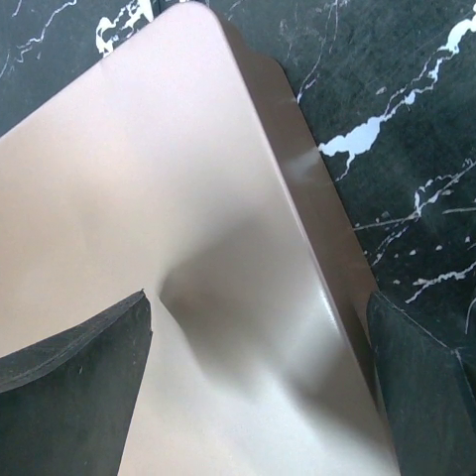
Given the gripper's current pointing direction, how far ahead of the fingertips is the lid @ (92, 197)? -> 3.7 centimeters
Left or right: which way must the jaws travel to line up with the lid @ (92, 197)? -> left
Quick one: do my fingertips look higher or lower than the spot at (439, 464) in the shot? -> higher
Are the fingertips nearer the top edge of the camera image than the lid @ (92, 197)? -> no
